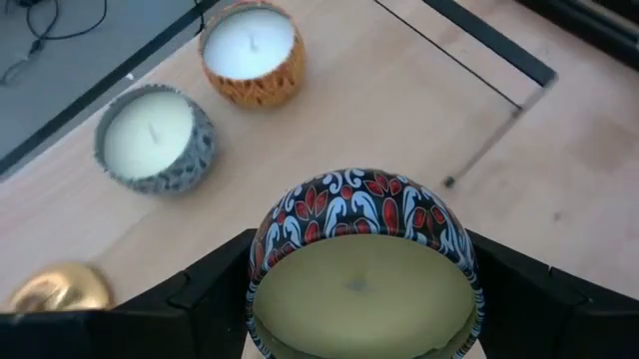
in the cam frame, jaws up or down toward the grey-patterned candle tin near (155, 140)
Answer in JSON.
=> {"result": "up"}
is the grey-patterned candle tin near (155, 140) on the gripper's right side
Answer in JSON.
=> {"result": false}
Along the approach direction, how far must the gripper still advance to reach the grey-patterned candle tin near (155, 140)? Answer in inches. No need to be exact. Answer in JSON.
=> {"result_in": 3}
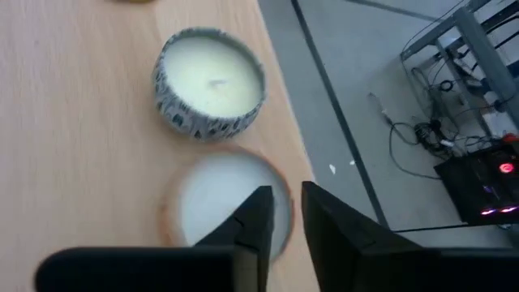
in the cam frame, jaws up or down toward the patterned candle near (209, 83)
Answer in JSON.
=> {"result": "up"}
is the patterned candle near (209, 83) on the gripper's right side
Answer in JSON.
=> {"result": false}
Along the approach direction, how far must the gripper still advance to reach the patterned candle near (209, 83)? Answer in inches. No need to be exact. Answer in JSON.
=> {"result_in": 2}
